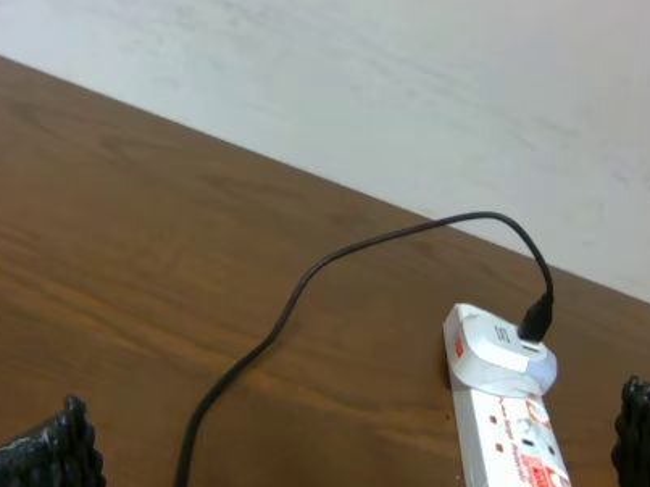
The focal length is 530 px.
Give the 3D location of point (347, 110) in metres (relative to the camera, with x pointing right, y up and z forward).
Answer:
(0.026, 0.146, 0.580)

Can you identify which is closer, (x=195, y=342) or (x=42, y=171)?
(x=195, y=342)

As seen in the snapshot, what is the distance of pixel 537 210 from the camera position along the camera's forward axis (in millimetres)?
603

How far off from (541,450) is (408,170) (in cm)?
36.3

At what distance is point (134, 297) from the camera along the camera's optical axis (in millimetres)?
352

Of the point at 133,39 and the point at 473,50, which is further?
the point at 133,39

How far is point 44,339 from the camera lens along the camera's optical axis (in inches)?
11.77

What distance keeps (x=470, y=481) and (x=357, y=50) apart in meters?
0.427

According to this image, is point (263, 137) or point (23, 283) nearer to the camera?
point (23, 283)

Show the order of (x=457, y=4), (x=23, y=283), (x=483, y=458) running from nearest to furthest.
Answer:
(x=483, y=458) → (x=23, y=283) → (x=457, y=4)

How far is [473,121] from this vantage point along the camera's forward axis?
56.7 centimetres

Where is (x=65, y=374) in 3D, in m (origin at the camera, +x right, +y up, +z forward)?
(-0.139, -0.071, 0.283)

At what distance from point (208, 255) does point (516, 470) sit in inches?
10.52

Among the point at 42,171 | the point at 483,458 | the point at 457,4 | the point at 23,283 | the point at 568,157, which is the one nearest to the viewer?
the point at 483,458

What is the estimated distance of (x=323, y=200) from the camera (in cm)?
57.1

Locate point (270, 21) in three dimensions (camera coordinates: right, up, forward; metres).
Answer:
(-0.056, 0.229, 0.549)

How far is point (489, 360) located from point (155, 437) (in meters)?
0.203

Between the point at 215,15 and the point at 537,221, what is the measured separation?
42.6 cm

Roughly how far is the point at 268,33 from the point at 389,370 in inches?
14.83

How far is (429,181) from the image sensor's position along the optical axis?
60.4cm

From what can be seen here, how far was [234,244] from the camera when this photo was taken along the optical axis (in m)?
0.444

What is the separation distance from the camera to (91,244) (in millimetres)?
384

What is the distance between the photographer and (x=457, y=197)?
2.000 feet
